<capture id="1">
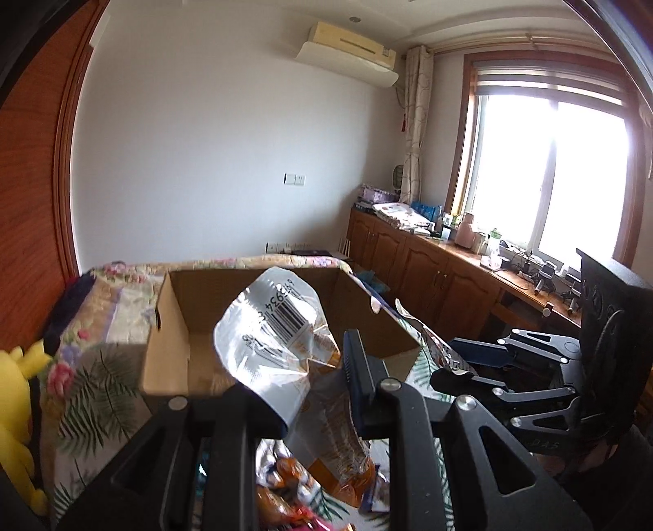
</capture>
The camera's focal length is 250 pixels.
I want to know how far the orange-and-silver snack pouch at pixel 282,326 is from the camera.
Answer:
0.09 metres
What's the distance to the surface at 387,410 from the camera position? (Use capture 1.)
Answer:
0.07 metres
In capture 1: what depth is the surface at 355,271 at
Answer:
2.08 metres
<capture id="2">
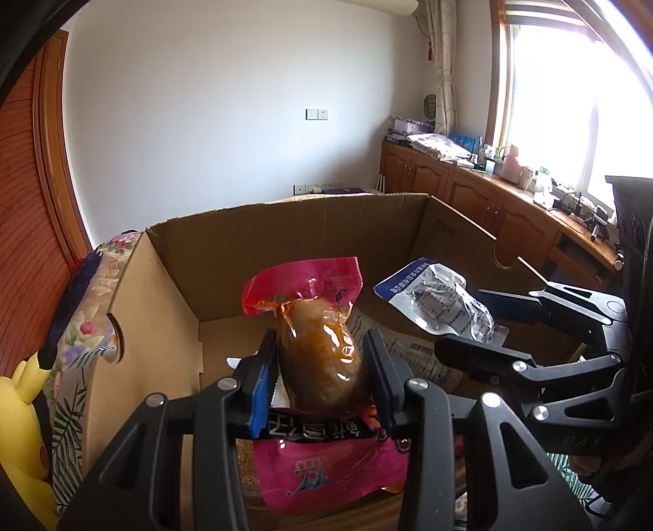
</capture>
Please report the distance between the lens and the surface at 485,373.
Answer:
0.09 metres
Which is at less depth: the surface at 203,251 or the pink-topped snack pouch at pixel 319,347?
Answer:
the pink-topped snack pouch at pixel 319,347
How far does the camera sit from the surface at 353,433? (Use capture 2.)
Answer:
0.08 metres
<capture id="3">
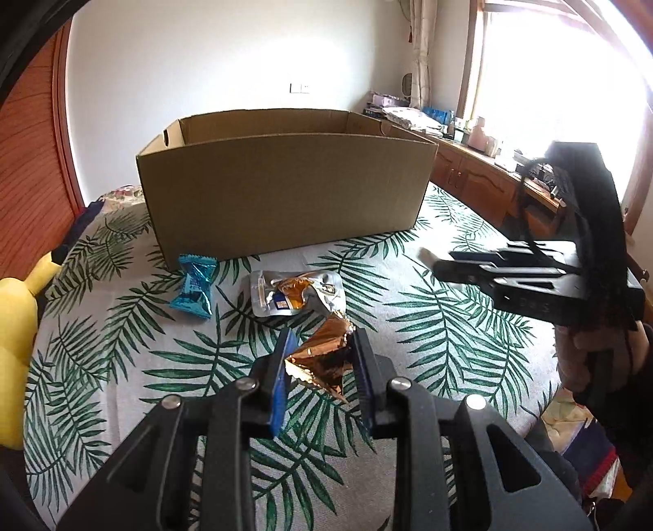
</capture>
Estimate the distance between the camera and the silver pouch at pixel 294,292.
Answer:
0.20 metres
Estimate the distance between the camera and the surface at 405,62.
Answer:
1.64 metres
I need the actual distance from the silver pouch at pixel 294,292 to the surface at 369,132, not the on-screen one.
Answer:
0.30 metres
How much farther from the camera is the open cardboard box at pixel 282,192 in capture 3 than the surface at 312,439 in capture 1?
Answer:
0.12 metres
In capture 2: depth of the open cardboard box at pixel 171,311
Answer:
0.19 metres
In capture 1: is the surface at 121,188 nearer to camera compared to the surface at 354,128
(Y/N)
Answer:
Y
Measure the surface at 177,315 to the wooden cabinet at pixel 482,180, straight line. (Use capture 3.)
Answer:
1.44 metres
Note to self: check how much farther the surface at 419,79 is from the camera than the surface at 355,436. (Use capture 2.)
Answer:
1.49 metres
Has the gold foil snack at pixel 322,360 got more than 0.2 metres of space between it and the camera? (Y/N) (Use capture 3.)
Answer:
N
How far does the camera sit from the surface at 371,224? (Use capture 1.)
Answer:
2.01 metres
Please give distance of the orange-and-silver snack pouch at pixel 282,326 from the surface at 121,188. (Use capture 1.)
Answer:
2.07 metres
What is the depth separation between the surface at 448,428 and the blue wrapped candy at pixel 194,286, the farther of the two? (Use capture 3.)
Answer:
0.13 metres
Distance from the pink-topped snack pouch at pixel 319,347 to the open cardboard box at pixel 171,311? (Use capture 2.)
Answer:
0.17 metres
